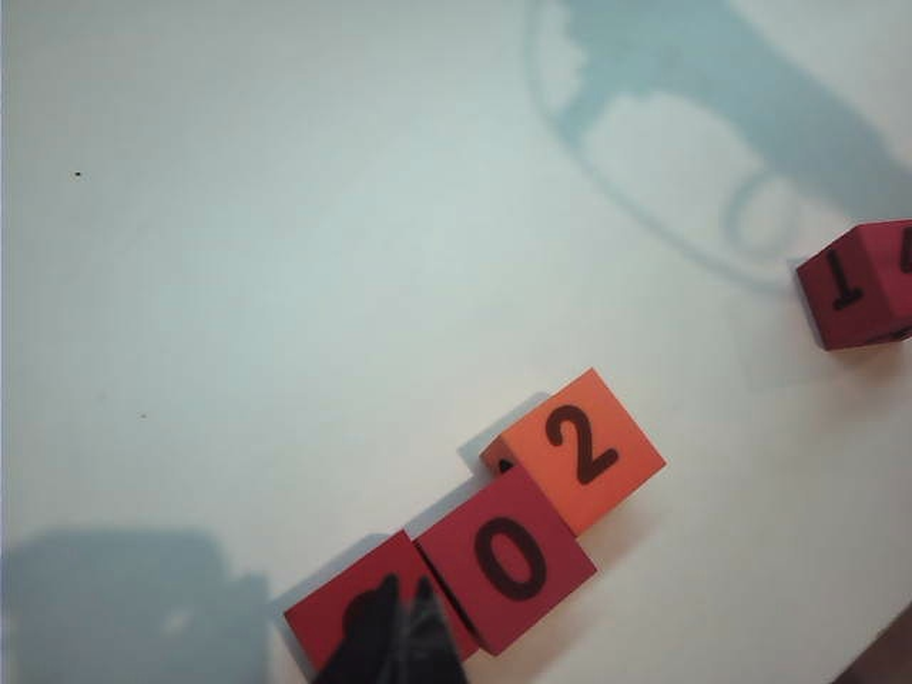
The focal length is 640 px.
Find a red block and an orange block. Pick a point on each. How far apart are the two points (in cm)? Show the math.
Red block: at (505, 555), depth: about 24.3 cm
Orange block: at (577, 442), depth: about 26.3 cm
Offset across the image: about 5.0 cm
Depth offset = 26.3 - 24.3 = 2.0 cm
Straight-line distance = sqrt(offset across the image^2 + depth offset^2) = sqrt(5.0^2 + 2.0^2) = 5.4 cm
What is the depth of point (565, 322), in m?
0.336
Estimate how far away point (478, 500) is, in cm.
24.9
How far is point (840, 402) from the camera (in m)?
0.342
